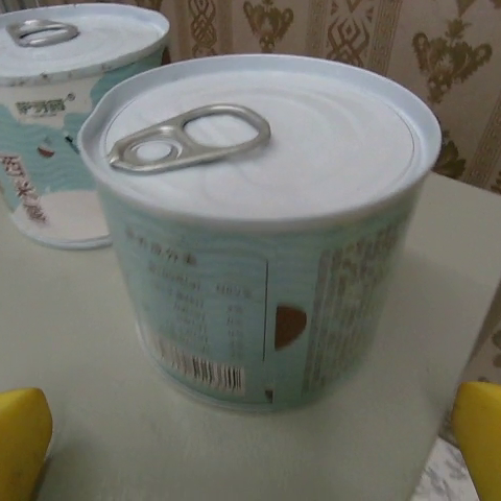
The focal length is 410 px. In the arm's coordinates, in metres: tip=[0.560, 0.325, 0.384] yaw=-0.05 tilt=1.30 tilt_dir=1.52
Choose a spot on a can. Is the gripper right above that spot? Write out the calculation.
Can: pixel (265, 157)
Spot straight below the gripper: (252, 405)
Gap right in the picture ≈ 0.002 m
Gap up in the picture ≈ 0.022 m
Picture right, in the arm's axes = (cos(yaw), sin(yaw)) = (cos(-0.05), sin(-0.05)) = (0.999, -0.050)
Picture up, in the arm's axes = (-sin(yaw), cos(yaw)) = (0.050, 0.999)
Move = gap right × picture right + gap up × picture up = 0.002 × (0.999, -0.050) + 0.022 × (0.050, 0.999) = (0.003, 0.022) m
Target = tip + move = (0.560, 0.325) + (0.003, 0.022) = (0.563, 0.347) m
Length of the move = √(0.003² + 0.022²) = 0.022 m
Lined up (within 0.02 m)? 0.022 ≥ 0.02, so no
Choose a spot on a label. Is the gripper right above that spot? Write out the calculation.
Label: pixel (213, 313)
Spot straight below the gripper: (252, 405)
Gap right in the picture ≈ -0.008 m
Gap up in the picture ≈ 0.005 m
Picture right, in the arm's axes = (cos(yaw), sin(yaw)) = (cos(-0.05), sin(-0.05)) = (0.999, -0.050)
Picture up, in the arm's axes = (-sin(yaw), cos(yaw)) = (0.050, 0.999)
Move = gap right × picture right + gap up × picture up = -0.008 × (0.999, -0.050) + 0.005 × (0.050, 0.999) = (-0.008, 0.005) m
Target = tip + move = (0.560, 0.325) + (-0.008, 0.005) = (0.552, 0.330) m
Length of the move = √((-0.008)² + 0.005²) = 0.009 m
Lined up (within 0.02 m)? 0.009 < 0.02, so yes
